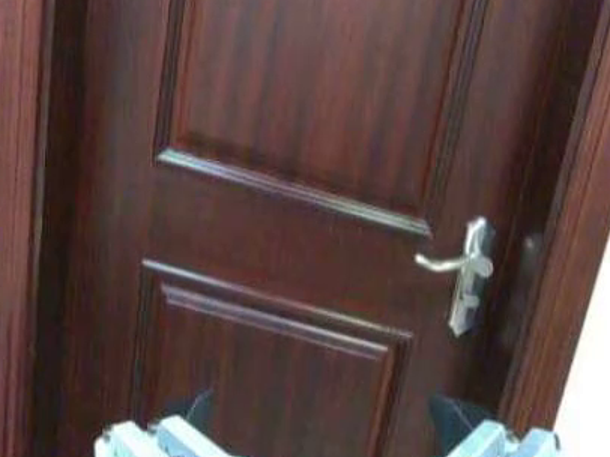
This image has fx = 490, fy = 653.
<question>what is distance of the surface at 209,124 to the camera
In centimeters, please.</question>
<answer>76.6 centimeters.</answer>
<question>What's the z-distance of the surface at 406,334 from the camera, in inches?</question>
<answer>32.0 inches.</answer>
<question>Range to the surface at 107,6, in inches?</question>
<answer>28.8 inches.</answer>
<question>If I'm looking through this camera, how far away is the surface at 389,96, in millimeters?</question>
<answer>753 millimeters.</answer>
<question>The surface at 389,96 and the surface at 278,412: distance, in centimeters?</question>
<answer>43.5 centimeters.</answer>
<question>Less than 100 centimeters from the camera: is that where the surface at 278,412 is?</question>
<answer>Yep.</answer>
